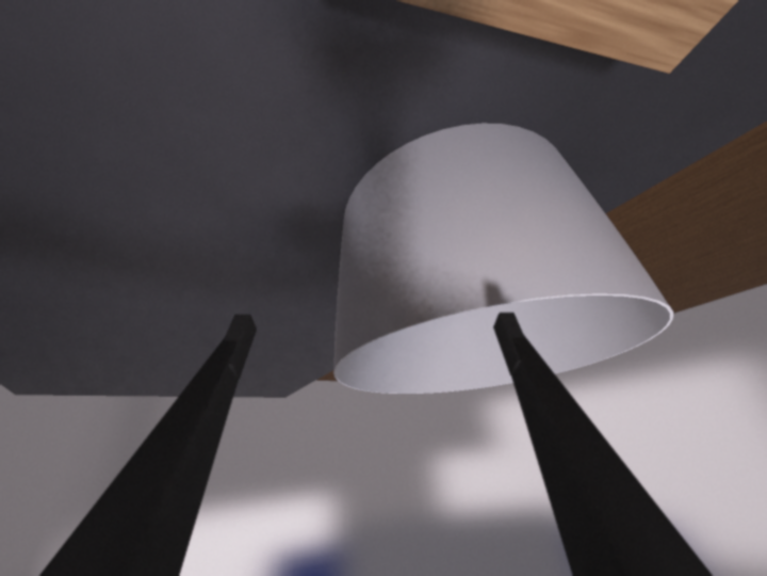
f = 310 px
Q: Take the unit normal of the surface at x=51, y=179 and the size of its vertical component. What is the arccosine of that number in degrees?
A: about 0 degrees
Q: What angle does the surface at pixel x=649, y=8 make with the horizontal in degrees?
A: about 0 degrees
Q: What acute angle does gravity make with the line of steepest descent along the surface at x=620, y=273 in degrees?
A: about 3 degrees
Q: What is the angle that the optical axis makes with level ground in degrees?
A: about 28 degrees
